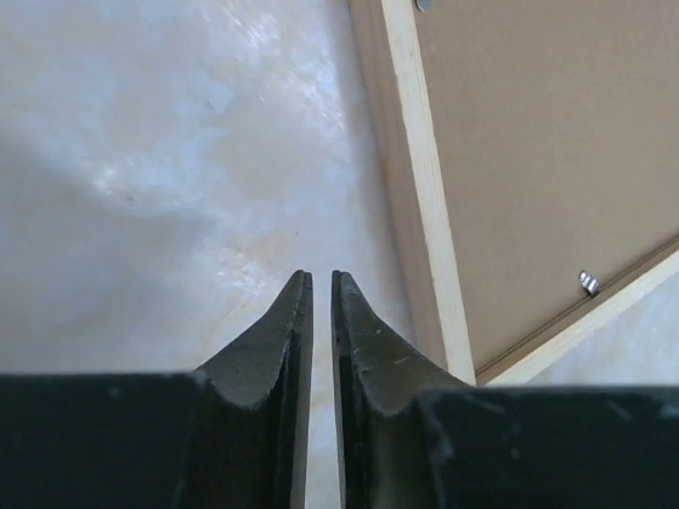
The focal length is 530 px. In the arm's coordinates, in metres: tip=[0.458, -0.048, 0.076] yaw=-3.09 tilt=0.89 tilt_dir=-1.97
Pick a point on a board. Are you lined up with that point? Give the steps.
Board: at (601, 77)
Spot straight below the gripper: (251, 255)
Offset right in the picture ≈ 0.207 m
Offset up in the picture ≈ 0.082 m
Picture right, in the arm's axes = (cos(yaw), sin(yaw)) = (cos(-3.09), sin(-3.09)) = (-0.999, -0.052)
Picture up, in the arm's axes = (-sin(yaw), cos(yaw)) = (0.052, -0.999)
Move = offset right × picture right + offset up × picture up = 0.207 × (-0.999, -0.052) + 0.082 × (0.052, -0.999) = (-0.203, -0.093) m
Target = tip + move = (0.458, -0.048) + (-0.203, -0.093) = (0.255, -0.141) m
Length of the move = √((-0.203)² + (-0.093)²) = 0.223 m
Lined up (within 0.02 m)? 0.223 ≥ 0.02, so no
